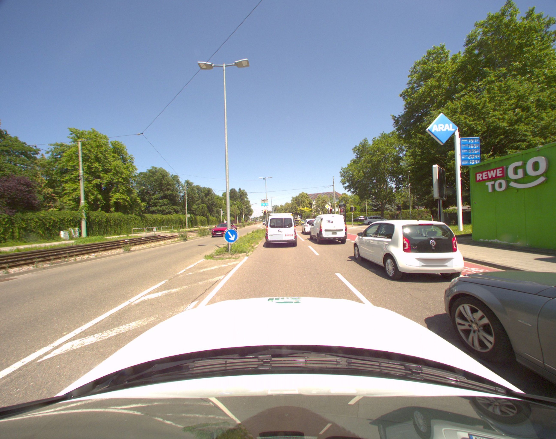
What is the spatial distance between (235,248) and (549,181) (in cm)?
1216

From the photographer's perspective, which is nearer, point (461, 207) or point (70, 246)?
point (461, 207)

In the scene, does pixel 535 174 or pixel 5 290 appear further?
pixel 535 174

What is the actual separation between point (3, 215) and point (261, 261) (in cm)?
2274

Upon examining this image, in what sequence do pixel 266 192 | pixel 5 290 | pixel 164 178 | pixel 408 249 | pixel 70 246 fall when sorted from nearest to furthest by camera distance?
pixel 408 249 → pixel 5 290 → pixel 70 246 → pixel 266 192 → pixel 164 178

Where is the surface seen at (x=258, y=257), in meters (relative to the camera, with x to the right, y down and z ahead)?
(-0.94, 1.56, 8.44)

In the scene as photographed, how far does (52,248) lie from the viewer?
1486 centimetres

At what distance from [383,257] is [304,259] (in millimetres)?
2866

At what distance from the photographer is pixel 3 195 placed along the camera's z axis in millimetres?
16776

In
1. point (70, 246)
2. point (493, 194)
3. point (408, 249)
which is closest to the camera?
point (408, 249)

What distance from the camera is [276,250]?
1005 cm

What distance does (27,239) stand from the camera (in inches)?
700

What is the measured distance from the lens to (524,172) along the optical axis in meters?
8.14

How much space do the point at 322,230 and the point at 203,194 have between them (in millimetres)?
66099

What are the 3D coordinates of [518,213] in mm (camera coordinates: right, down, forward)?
(9608, -185, 8432)

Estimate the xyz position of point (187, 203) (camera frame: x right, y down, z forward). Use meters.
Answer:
(-22.72, -3.51, 50.16)

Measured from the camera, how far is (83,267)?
7803 millimetres

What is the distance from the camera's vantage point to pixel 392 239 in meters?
5.24

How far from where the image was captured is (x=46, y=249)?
47.2ft

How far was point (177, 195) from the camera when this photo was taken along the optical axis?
1891 inches

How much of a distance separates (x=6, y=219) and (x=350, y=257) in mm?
25725

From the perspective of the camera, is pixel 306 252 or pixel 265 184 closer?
pixel 306 252

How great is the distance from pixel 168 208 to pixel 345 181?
40.4 meters
